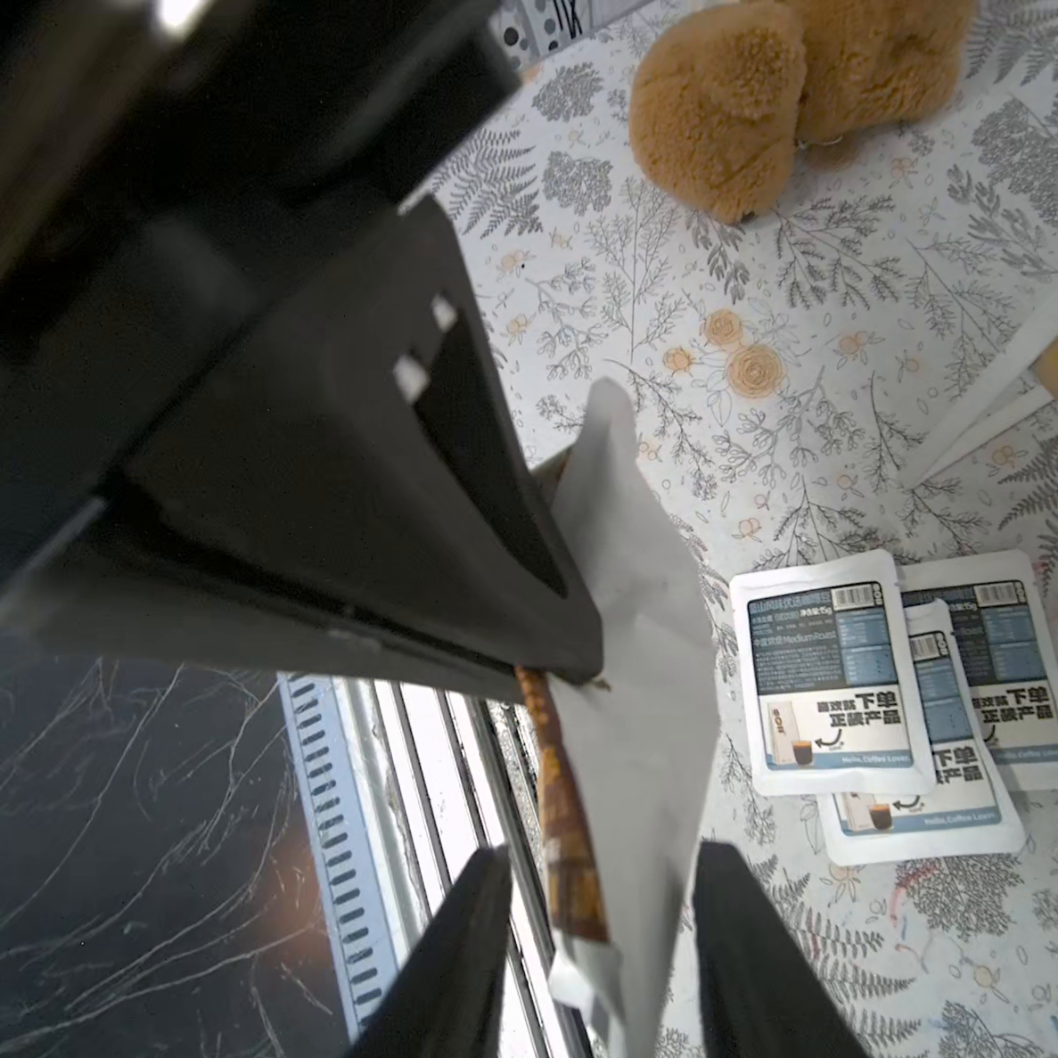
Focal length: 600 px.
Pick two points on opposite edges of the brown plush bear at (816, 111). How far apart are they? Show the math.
True size ≈ 22.4 cm
Endpoints: (630, 111), (934, 111)
Size in the image = 934 − 630 = 304 px
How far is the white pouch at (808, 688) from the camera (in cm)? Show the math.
True size ≈ 9.7 cm
Endpoints: (743, 700), (913, 669)
Size in the image = √((913 − 743)² + (700 − 669)²) = 173 px
Depth = focal length × true size ÷ size in the image = 600 × 9.7 ÷ 173 = 33.6 cm
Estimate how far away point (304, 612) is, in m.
0.07
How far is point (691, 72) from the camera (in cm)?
37.7
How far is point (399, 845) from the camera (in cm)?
39.0
